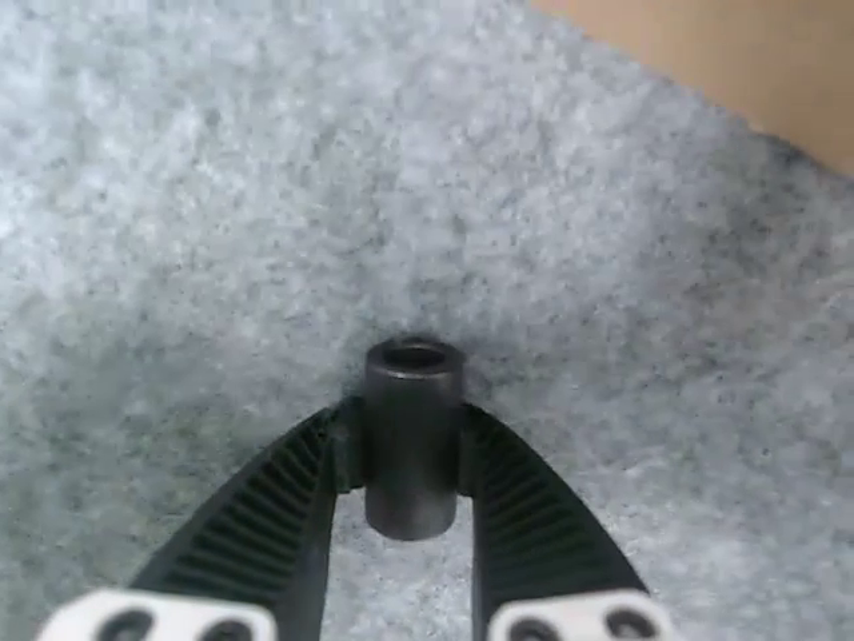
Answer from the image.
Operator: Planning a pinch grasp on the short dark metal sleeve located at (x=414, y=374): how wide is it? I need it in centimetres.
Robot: 1.7 cm
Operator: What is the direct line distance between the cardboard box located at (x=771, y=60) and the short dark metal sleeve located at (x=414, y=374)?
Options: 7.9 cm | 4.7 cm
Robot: 7.9 cm
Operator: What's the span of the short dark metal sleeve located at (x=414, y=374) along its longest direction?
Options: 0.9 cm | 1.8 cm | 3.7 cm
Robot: 3.7 cm
